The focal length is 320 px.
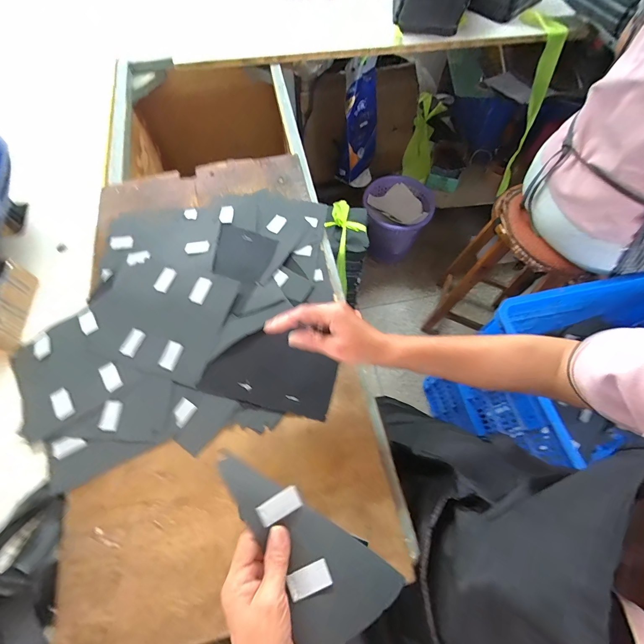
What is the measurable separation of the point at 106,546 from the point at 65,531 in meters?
0.06

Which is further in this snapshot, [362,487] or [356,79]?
[356,79]

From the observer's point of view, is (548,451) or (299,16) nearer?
(548,451)

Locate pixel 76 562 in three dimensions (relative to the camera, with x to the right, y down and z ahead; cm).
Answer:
(-28.5, 28.0, 37.4)

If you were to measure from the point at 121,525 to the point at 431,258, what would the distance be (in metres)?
1.38

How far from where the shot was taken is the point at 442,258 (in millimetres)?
1434

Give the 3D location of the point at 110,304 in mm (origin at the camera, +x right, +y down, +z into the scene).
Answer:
(-332, -27, 504)

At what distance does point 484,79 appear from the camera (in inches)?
48.26

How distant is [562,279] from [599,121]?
1.154 ft

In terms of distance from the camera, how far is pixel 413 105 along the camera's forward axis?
1.51m

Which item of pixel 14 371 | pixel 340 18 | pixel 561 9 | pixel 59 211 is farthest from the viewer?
pixel 340 18

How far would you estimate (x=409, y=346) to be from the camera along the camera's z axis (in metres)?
0.36

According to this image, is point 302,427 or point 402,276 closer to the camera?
point 302,427

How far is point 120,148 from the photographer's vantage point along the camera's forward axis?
707 millimetres

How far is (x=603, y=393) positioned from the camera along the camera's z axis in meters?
0.27

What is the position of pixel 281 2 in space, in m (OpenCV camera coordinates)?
(-0.147, -1.162, 1.169)

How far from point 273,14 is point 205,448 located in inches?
60.48

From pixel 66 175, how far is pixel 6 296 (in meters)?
0.34

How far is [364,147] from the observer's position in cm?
134.0

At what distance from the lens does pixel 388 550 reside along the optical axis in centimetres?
38.2

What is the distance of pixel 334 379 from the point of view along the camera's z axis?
46.2 cm

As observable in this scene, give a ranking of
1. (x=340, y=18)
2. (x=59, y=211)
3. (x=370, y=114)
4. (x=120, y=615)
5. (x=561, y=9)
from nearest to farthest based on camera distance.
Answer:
(x=120, y=615) → (x=59, y=211) → (x=561, y=9) → (x=340, y=18) → (x=370, y=114)

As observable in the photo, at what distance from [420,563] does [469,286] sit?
89.0cm
